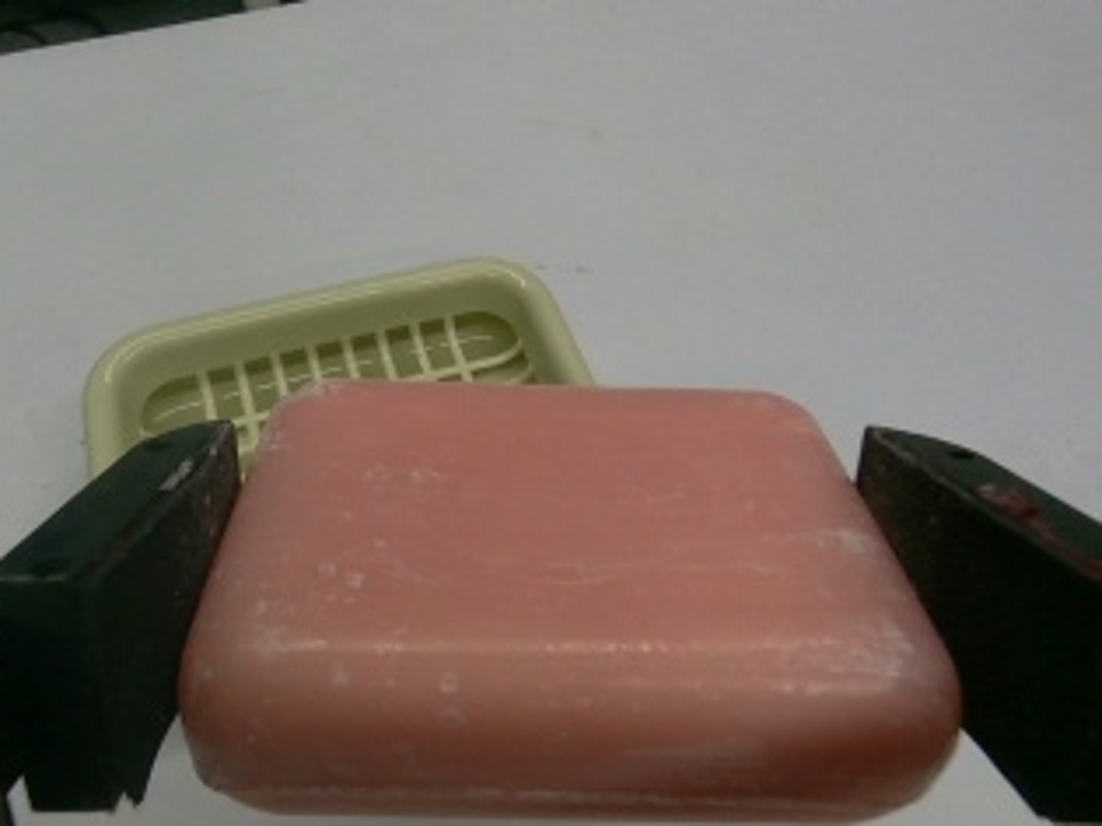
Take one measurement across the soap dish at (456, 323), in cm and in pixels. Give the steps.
Actual span ≈ 12.1 cm
Edge pixels: (85, 420), (560, 315)
Span in pixels = √((560 − 85)² + (420 − 315)²) = 486 px
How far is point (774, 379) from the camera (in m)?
0.233
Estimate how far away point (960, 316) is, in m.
0.251
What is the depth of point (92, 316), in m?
0.234
